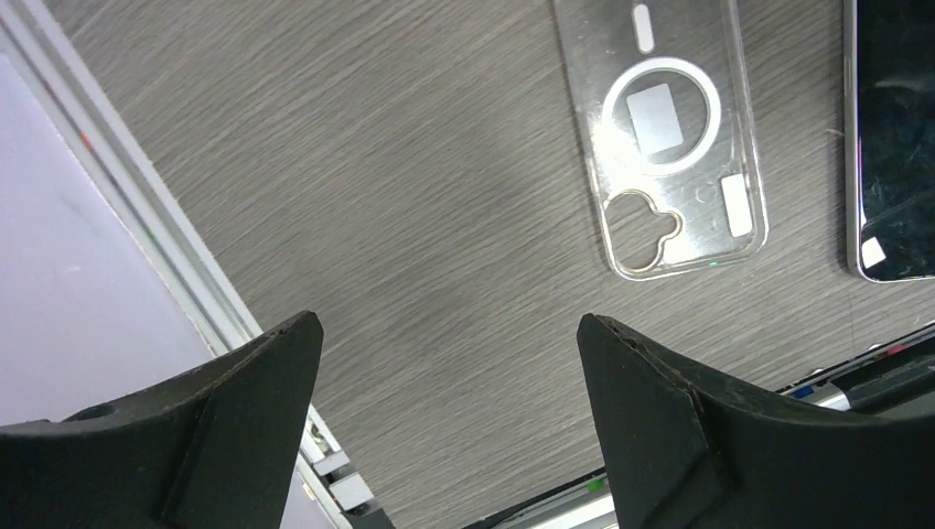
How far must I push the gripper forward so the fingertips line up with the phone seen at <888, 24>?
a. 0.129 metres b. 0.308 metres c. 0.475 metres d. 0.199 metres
a. 0.129 metres
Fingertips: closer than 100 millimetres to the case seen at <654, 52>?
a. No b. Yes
a. No
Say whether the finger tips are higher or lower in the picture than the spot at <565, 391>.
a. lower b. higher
b. higher
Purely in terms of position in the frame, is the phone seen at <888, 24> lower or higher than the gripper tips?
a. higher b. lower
a. higher
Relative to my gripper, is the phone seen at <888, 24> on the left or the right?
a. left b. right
b. right
